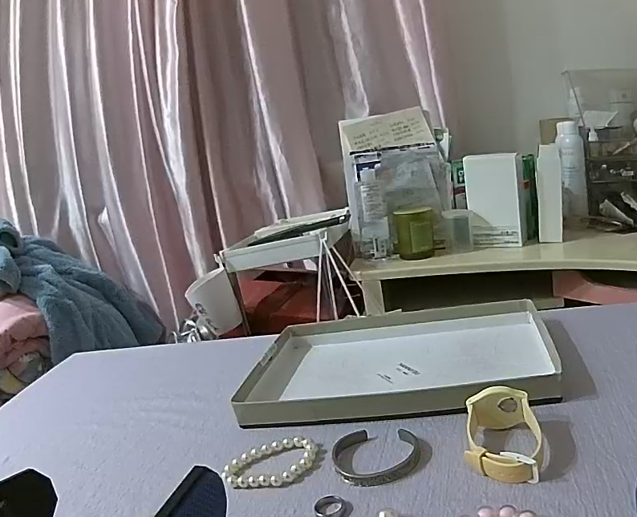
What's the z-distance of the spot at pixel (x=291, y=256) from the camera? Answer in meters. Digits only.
0.912
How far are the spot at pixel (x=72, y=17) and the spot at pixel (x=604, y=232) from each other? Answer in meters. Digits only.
1.643
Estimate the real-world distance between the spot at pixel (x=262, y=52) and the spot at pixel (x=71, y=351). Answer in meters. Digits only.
0.856
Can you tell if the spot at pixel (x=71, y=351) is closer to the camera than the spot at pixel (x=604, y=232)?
no
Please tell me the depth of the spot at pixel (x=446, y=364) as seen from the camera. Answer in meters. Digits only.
0.471
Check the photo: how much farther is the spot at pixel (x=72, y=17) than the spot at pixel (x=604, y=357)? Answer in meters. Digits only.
0.912
